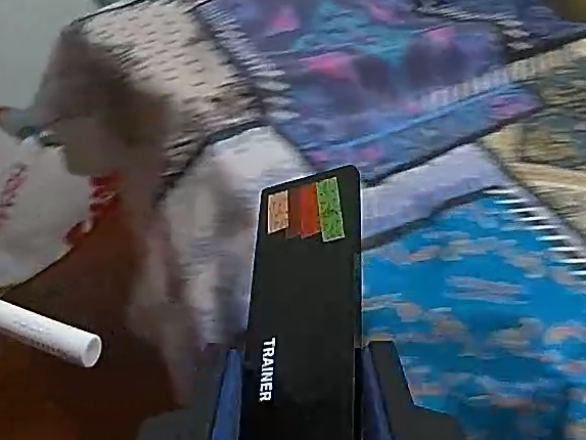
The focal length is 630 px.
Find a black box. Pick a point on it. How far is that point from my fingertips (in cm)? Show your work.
Where the fingertips would meet: pixel (294, 385), depth ≈ 12.9 cm
Black box: pixel (299, 421), depth ≈ 11.5 cm
Forward = object depth − fingertip depth = 11.5 − 12.9 = -1.4 cm
Right of the fingertips ≈ 0.1 cm
Down from the fingertips ≈ 0.3 cm
Distance = √(forward² + right² + down²) = √((-1.4)² + 0.1² + 0.3²) = 1.4 cm
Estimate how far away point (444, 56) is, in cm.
44.3
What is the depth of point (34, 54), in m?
1.112
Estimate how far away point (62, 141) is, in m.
0.680
